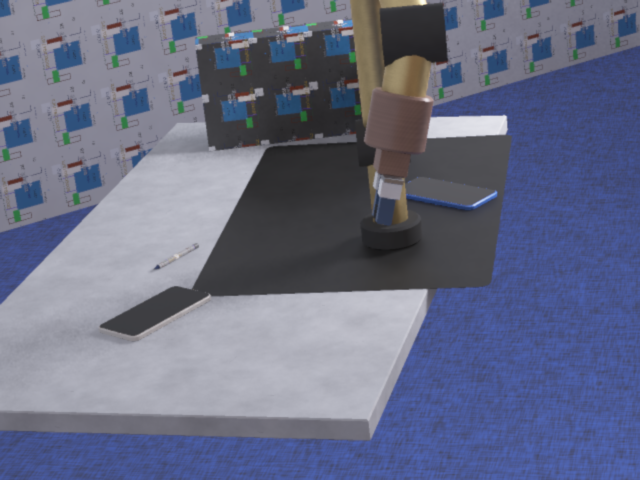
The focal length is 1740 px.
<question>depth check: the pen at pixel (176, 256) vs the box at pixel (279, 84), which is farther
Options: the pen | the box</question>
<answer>the box</answer>
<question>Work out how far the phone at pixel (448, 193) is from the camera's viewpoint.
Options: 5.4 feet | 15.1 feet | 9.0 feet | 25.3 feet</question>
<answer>9.0 feet</answer>
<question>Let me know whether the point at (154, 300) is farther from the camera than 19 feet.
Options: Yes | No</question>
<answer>No</answer>
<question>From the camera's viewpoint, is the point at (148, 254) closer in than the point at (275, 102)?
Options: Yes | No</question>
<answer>Yes</answer>
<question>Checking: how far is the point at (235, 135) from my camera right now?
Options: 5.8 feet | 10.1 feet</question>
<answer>10.1 feet</answer>
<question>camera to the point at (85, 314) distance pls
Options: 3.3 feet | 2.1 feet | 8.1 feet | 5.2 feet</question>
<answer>8.1 feet</answer>
